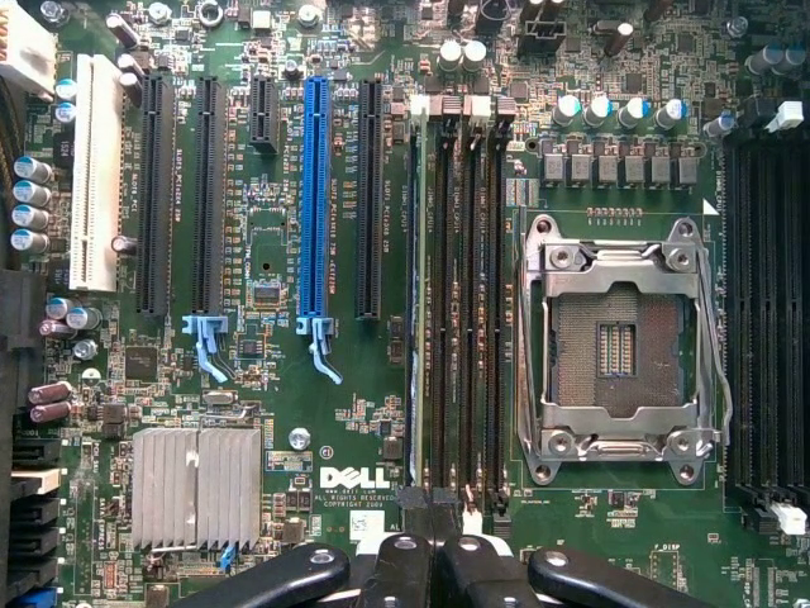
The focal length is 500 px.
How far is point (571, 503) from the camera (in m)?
0.191
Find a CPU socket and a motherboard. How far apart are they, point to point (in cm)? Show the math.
CPU socket: at (620, 370), depth ≈ 19.1 cm
Motherboard: at (347, 259), depth ≈ 19.3 cm
Offset in the image plane ≈ 11.4 cm
Depth offset = 19.3 − 19.1 = 0.2 cm
Distance = √(offset in the image plane² + depth offset²) = √(11.4² + 0.2²) = 11.4 cm
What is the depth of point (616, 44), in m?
0.191
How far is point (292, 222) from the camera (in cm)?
19.3
